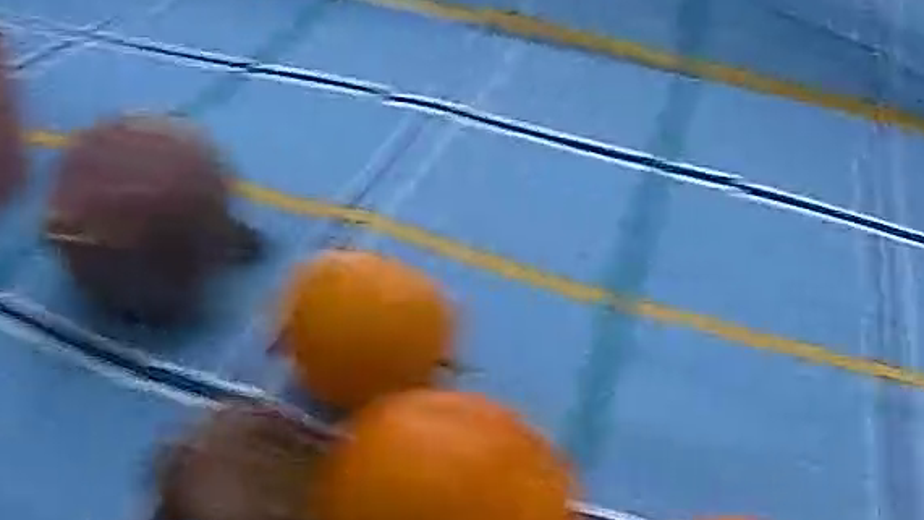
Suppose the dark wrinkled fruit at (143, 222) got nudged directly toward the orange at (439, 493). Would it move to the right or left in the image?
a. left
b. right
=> b.
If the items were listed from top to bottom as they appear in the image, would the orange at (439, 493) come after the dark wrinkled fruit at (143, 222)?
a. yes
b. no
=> a.
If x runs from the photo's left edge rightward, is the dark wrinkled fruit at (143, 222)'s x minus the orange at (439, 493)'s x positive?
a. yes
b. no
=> b.
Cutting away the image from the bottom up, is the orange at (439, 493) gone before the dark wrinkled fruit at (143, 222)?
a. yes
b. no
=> a.
